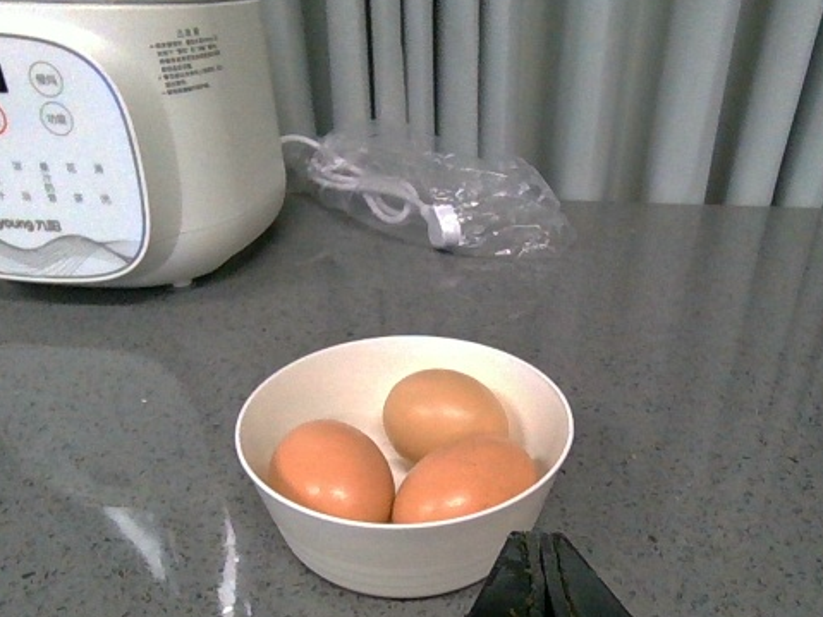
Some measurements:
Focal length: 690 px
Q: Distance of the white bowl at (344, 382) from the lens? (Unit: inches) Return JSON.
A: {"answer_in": 11.3}
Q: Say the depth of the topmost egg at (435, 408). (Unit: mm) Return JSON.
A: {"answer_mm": 263}
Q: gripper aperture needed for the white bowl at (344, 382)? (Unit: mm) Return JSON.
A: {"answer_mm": 108}
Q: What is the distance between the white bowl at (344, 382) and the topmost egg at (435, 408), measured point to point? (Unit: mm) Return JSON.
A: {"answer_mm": 46}
